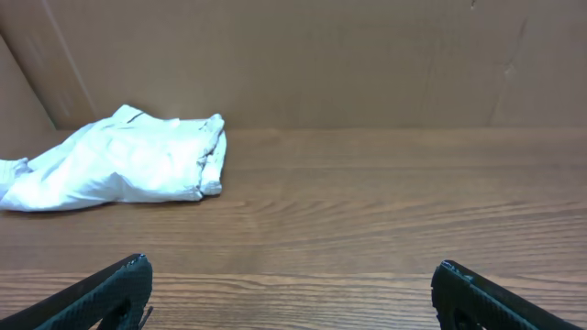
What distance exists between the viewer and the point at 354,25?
0.51 m

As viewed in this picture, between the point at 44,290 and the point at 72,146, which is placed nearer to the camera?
the point at 44,290

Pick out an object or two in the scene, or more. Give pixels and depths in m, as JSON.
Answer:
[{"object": "cardboard wall", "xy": [293, 55], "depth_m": 0.541}]

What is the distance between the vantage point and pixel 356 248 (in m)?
0.33

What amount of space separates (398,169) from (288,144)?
20.2cm

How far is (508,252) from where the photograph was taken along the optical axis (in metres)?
0.32

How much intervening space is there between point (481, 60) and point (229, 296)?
574mm

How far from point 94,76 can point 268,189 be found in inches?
16.90

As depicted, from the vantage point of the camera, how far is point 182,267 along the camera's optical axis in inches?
12.32

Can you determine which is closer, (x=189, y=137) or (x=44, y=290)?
(x=44, y=290)

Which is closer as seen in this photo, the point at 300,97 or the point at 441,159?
the point at 441,159

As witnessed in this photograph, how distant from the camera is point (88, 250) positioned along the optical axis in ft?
1.10

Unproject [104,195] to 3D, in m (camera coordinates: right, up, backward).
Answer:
(-0.256, -0.040, -0.397)

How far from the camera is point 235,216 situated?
38.2cm

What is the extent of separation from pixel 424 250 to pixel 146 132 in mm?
491

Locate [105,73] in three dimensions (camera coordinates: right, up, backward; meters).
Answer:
(-0.363, 0.178, -0.569)

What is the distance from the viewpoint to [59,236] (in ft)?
1.18

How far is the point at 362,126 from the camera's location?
0.61 metres
